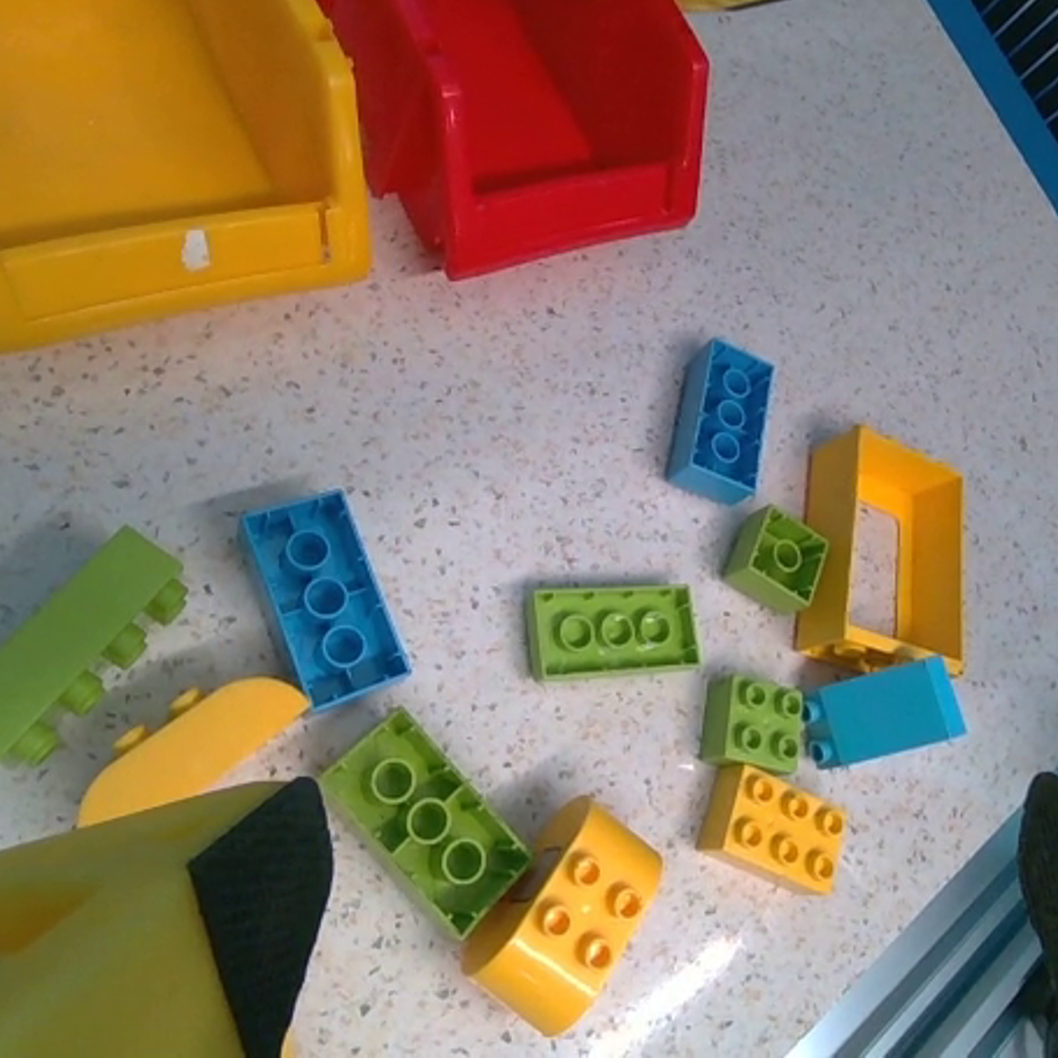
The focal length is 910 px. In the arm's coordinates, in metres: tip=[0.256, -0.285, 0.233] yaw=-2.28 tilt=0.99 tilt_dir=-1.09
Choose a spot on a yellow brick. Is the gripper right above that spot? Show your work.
Yellow brick: pixel (766, 826)
Going straight down, the gripper lands at: (319, 867)
Gap right in the image ≈ 0.148 m
Gap up in the image ≈ 0.016 m
Image right, in the arm's axes = (cos(yaw), sin(yaw)) = (cos(-2.28), sin(-2.28)) = (-0.651, -0.759)
Image up, in the arm's axes = (-sin(yaw), cos(yaw)) = (0.759, -0.651)
Move = gap right × image right + gap up × image up = 0.148 × (-0.651, -0.759) + 0.016 × (0.759, -0.651) = (-0.084, -0.123) m
Target = tip + move = (0.256, -0.285) + (-0.084, -0.123) = (0.172, -0.408) m
Length of the move = √((-0.084)² + (-0.123)²) = 0.149 m
Lined up (within 0.02 m)? 0.149 ≥ 0.02, so no
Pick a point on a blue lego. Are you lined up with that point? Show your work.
Blue lego: pixel (322, 594)
Going straight down, the gripper lands at: (319, 867)
Gap right in the image ≈ -0.014 m
Gap up in the image ≈ 0.079 m
Image right, in the arm's axes = (cos(yaw), sin(yaw)) = (cos(-2.28), sin(-2.28)) = (-0.651, -0.759)
Image up, in the arm's axes = (-sin(yaw), cos(yaw)) = (0.759, -0.651)
Move = gap right × image right + gap up × image up = -0.014 × (-0.651, -0.759) + 0.079 × (0.759, -0.651) = (0.069, -0.041) m
Target = tip + move = (0.256, -0.285) + (0.069, -0.041) = (0.325, -0.326) m
Length of the move = √(0.069² + (-0.041)²) = 0.080 m
Lined up (within 0.02 m)? 0.080 ≥ 0.02, so no
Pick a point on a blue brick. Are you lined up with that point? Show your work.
Blue brick: pixel (863, 719)
Going straight down, the gripper lands at: (319, 867)
Gap right in the image ≈ 0.190 m
Gap up in the image ≈ 0.058 m
Image right, in the arm's axes = (cos(yaw), sin(yaw)) = (cos(-2.28), sin(-2.28)) = (-0.651, -0.759)
Image up, in the arm's axes = (-sin(yaw), cos(yaw)) = (0.759, -0.651)
Move = gap right × image right + gap up × image up = 0.190 × (-0.651, -0.759) + 0.058 × (0.759, -0.651) = (-0.080, -0.182) m
Target = tip + move = (0.256, -0.285) + (-0.080, -0.182) = (0.176, -0.467) m
Length of the move = √((-0.080)² + (-0.182)²) = 0.199 m
Lined up (within 0.02 m)? 0.199 ≥ 0.02, so no
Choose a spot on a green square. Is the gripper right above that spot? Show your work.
Green square: pixel (775, 563)
Going straight down, the gripper lands at: (319, 867)
Gap right in the image ≈ 0.154 m
Gap up in the image ≈ 0.116 m
Image right, in the arm's axes = (cos(yaw), sin(yaw)) = (cos(-2.28), sin(-2.28)) = (-0.651, -0.759)
Image up, in the arm's axes = (-sin(yaw), cos(yaw)) = (0.759, -0.651)
Move = gap right × image right + gap up × image up = 0.154 × (-0.651, -0.759) + 0.116 × (0.759, -0.651) = (-0.012, -0.192) m
Target = tip + move = (0.256, -0.285) + (-0.012, -0.192) = (0.244, -0.477) m
Length of the move = √((-0.012)² + (-0.192)²) = 0.192 m
Lined up (within 0.02 m)? 0.192 ≥ 0.02, so no
